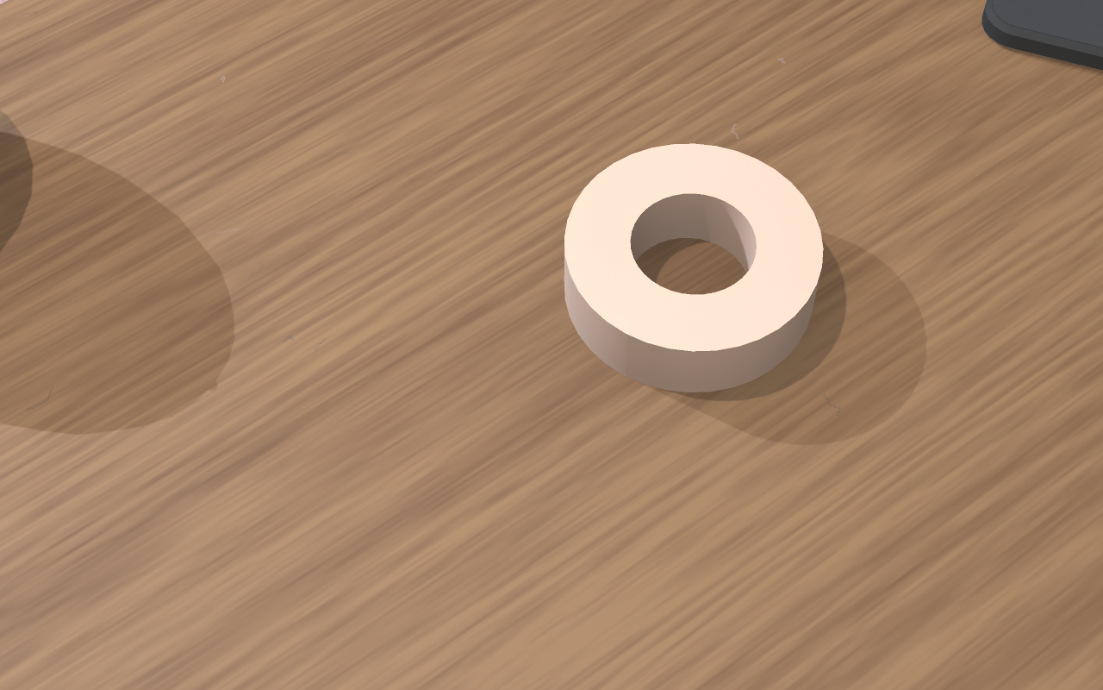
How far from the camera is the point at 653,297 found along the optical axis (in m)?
0.412

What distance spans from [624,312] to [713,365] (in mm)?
26

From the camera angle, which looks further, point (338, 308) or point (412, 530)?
point (338, 308)

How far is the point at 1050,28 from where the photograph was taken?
47.6 centimetres

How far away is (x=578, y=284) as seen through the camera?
1.360 ft

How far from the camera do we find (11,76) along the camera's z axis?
479 millimetres

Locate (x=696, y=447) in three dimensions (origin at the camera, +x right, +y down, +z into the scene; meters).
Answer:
(0.036, 0.025, 0.410)

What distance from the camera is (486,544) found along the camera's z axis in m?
0.396

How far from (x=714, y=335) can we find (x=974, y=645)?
9.4cm

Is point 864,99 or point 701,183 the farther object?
point 864,99

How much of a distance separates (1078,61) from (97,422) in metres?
0.290

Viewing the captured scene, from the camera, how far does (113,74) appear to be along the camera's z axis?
47.9 centimetres

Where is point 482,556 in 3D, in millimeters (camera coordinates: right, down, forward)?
(-16, 50, 394)

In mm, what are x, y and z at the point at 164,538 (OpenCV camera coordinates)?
(-93, 46, 397)

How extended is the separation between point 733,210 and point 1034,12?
12.2 centimetres

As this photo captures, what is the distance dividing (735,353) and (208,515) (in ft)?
0.438

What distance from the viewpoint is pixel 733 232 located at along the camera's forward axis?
43.5 centimetres

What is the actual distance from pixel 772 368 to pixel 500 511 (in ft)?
0.262

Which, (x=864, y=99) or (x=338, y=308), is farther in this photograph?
(x=864, y=99)

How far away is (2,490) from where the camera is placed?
40.5 cm

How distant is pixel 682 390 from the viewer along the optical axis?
419mm

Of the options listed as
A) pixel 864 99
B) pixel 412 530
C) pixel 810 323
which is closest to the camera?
pixel 412 530

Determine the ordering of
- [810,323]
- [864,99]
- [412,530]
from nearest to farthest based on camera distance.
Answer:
[412,530], [810,323], [864,99]
